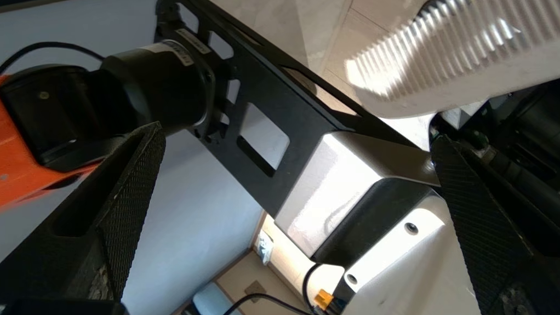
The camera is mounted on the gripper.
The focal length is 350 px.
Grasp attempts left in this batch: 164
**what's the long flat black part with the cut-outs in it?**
A slotted mounting bracket

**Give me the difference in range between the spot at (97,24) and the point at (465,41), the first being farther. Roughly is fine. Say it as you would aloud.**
ninety-six centimetres

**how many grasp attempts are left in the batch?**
There are 164 grasp attempts left.

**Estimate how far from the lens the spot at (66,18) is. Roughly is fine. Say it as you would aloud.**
one hundred two centimetres

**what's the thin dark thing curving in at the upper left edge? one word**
Cable

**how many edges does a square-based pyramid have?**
Eight edges

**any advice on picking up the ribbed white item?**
Close on it slowly with light force so it doesn't get crushed or slip.

